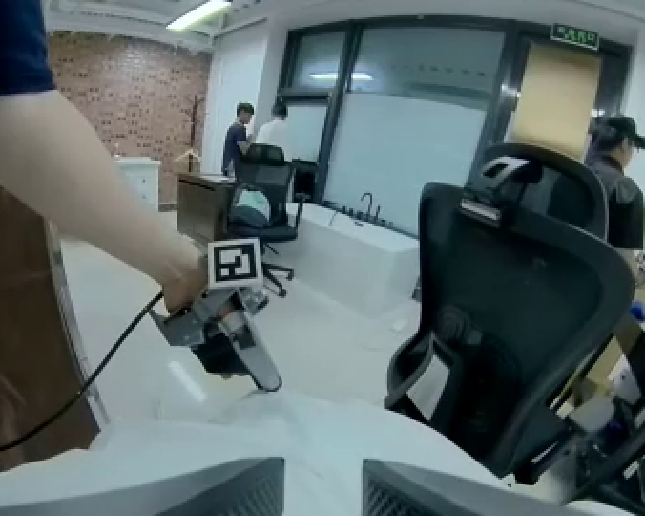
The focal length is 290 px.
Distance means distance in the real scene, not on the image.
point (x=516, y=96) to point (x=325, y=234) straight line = 6 ft.
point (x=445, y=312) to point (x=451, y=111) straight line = 8 ft.
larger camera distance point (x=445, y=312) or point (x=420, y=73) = Point (x=420, y=73).
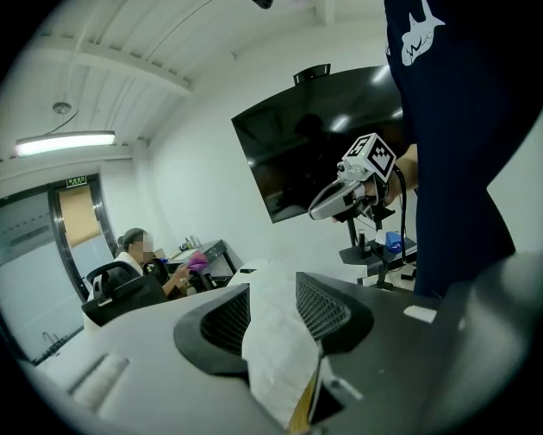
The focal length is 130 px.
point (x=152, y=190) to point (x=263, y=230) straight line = 6 ft.
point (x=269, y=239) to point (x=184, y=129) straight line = 6 ft.
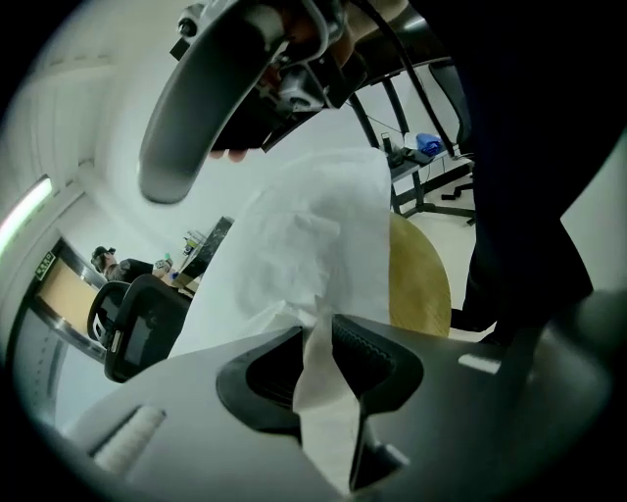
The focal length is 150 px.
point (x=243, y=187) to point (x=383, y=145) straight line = 3 ft.
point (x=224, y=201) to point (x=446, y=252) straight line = 6 ft.
